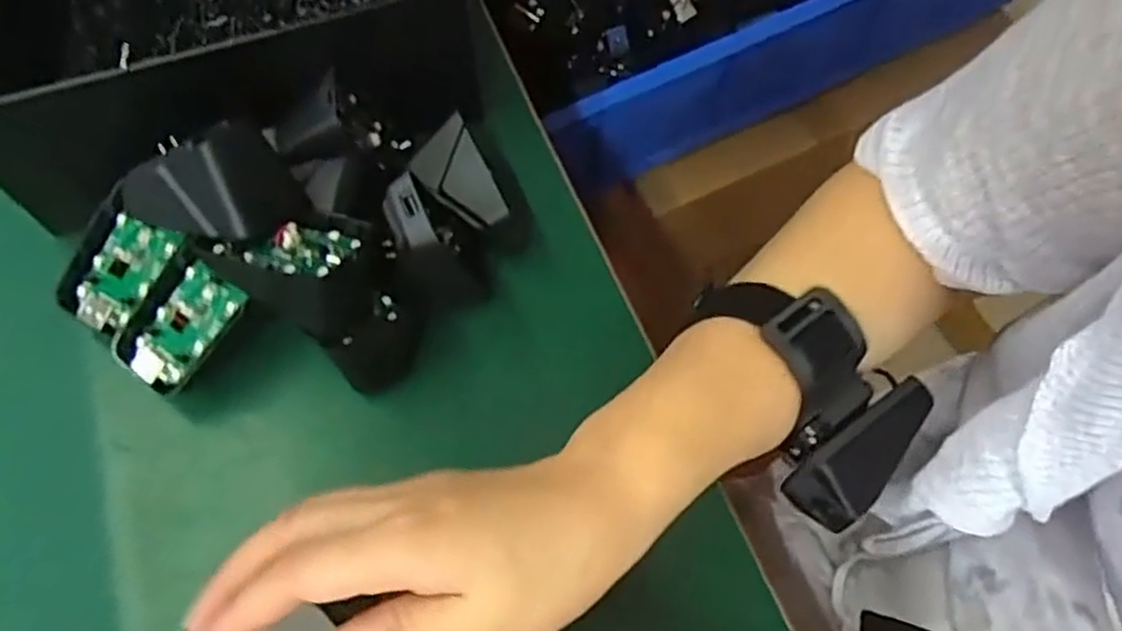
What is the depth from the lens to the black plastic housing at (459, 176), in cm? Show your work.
Edge pixels: (440, 127), (493, 226)
Physical size across the line of sight ≈ 5.4 cm
Apparent size = sqrt((493 - 440)^2 + (226 - 127)^2) = 112 px
Focal length ≈ 740 px
Depth = focal length * physical size / apparent size = 740 * 5.4 / 112 = 35.7 cm
